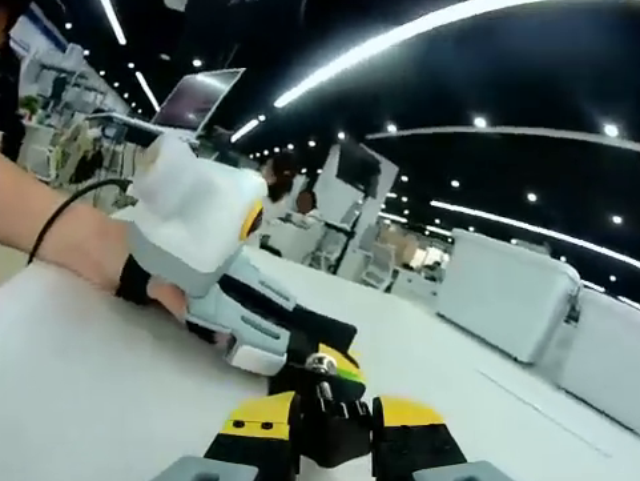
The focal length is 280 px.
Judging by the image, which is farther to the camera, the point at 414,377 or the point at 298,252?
the point at 298,252

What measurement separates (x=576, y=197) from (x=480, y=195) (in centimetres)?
186.5

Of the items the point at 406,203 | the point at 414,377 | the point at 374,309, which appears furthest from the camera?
the point at 406,203

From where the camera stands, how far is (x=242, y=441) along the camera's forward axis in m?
0.066

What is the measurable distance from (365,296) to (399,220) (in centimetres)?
469.2

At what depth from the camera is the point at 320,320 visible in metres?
0.188

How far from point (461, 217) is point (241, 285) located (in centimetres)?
530.2

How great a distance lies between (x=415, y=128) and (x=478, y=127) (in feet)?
3.740

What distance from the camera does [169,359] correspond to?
0.468 ft

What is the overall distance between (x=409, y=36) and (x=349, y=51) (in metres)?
0.810

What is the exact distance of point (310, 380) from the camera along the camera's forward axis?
0.137 meters

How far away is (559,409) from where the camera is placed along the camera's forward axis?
27.2 cm

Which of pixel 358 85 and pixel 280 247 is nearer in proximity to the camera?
pixel 280 247

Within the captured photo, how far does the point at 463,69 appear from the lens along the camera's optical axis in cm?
227.7

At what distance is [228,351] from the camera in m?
0.157

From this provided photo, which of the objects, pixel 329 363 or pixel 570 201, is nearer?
pixel 329 363

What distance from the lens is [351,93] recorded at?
3.765m

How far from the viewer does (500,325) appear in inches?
24.12

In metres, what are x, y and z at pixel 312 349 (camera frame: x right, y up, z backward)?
(-0.006, -0.070, -0.172)

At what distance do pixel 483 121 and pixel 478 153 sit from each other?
1.018 meters

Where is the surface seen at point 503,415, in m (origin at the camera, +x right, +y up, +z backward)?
(0.207, -0.196, -0.222)

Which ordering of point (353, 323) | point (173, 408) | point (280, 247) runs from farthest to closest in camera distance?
point (280, 247), point (353, 323), point (173, 408)

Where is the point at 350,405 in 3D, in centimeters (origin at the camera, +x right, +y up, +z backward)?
(1.2, -6.7, -10.0)
